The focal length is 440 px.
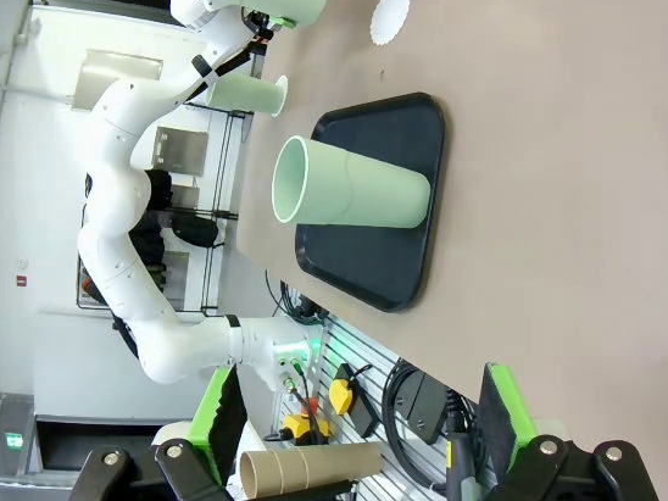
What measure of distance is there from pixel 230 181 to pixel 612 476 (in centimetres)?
427.7

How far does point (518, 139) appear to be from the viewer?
377 mm

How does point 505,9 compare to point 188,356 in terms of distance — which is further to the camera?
point 188,356

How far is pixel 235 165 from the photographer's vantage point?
4.149 metres

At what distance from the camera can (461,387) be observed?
41.5 centimetres

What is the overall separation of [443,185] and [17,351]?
4862mm

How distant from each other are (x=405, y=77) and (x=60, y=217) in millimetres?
4187

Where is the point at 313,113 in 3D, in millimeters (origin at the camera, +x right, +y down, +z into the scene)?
(-37, -247, 776)

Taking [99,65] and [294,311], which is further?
[99,65]

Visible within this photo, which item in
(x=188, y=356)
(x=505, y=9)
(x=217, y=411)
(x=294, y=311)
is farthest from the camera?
(x=294, y=311)

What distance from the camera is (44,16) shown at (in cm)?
325.3

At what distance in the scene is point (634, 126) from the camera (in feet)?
0.896

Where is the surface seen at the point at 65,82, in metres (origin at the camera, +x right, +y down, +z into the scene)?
(-2.590, -1.603, 3.481)

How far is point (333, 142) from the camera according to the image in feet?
2.273

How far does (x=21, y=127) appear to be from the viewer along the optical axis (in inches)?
133.52

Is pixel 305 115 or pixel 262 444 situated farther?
pixel 262 444

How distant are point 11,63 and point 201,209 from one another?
2.525m

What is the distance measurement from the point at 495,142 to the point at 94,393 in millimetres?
4829

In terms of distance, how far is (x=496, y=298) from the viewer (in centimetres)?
38.9

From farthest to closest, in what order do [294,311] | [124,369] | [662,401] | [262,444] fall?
[124,369] > [262,444] > [294,311] > [662,401]

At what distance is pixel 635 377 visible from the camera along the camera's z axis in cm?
25.9

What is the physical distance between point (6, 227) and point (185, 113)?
2134 millimetres

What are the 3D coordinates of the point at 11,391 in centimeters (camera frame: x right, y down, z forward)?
(-352.0, 152.7, 372.5)
